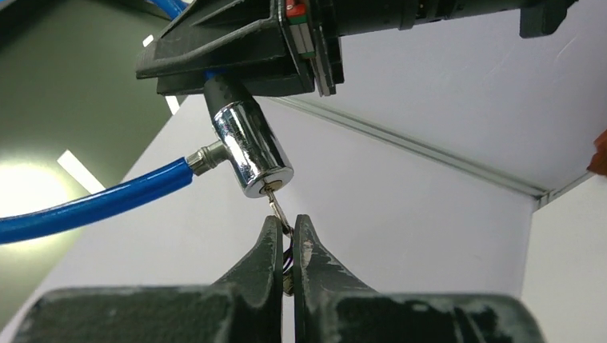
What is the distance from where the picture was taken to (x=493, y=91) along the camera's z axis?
0.696m

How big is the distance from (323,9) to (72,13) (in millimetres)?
1628

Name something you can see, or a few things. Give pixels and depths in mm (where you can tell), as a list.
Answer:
- key [276,204]
- chrome lock barrel [254,147]: 149 mm

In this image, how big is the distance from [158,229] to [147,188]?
0.702 meters

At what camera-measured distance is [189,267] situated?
746 millimetres

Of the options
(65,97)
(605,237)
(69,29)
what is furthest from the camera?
(69,29)

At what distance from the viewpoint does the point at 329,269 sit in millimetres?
85

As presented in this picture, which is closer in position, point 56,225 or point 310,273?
point 310,273

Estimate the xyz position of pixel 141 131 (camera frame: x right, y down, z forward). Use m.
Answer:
(-0.519, -0.128, 1.094)

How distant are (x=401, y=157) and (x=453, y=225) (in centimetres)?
21.0

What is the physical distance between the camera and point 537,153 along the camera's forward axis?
30.32 inches

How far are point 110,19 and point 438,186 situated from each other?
53.86 inches

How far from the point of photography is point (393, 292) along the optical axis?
0.737 m

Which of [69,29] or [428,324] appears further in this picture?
[69,29]

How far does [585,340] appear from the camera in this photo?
0.507 metres

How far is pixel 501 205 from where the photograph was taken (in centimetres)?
84.4

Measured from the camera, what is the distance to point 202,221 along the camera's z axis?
0.798m

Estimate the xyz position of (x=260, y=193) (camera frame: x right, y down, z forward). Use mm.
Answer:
(-19, 10, 153)
